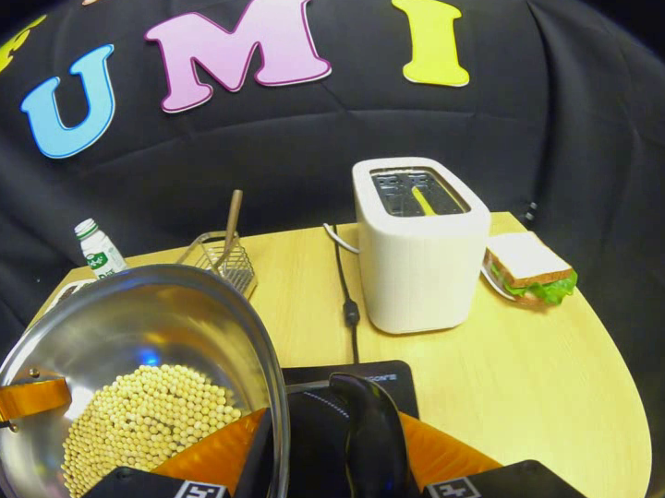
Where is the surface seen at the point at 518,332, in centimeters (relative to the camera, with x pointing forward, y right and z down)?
(30.2, 23.5, 11.0)

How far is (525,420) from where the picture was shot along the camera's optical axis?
7.93 inches

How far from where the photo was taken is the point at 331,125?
24.03 inches

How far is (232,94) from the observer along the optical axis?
1.759 ft

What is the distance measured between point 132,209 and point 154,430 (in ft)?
2.294

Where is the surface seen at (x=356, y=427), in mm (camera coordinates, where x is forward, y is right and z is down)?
(94, 10, 78)

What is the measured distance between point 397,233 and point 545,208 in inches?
31.00

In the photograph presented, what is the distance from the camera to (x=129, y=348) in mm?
187

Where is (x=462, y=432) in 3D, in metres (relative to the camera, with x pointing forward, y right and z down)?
(0.211, 0.129, 0.196)

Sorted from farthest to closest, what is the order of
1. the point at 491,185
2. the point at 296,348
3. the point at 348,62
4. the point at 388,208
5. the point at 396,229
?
the point at 491,185, the point at 348,62, the point at 296,348, the point at 388,208, the point at 396,229

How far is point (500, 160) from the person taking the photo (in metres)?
0.686

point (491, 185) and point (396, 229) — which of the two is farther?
point (491, 185)

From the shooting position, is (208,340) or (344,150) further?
(344,150)

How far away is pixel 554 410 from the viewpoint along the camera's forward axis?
19.9 cm

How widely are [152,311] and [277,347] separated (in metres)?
0.190

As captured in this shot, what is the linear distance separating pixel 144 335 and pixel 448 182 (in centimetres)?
35.5

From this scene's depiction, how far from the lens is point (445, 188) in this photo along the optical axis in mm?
323

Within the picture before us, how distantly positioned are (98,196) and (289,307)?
651mm

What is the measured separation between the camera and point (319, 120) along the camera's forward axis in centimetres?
60.0

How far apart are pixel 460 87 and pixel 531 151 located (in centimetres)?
30.5

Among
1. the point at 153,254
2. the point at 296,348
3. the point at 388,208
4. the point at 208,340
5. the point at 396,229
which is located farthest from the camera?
the point at 153,254

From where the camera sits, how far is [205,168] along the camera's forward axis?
62.6 cm

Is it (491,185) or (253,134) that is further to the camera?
(491,185)
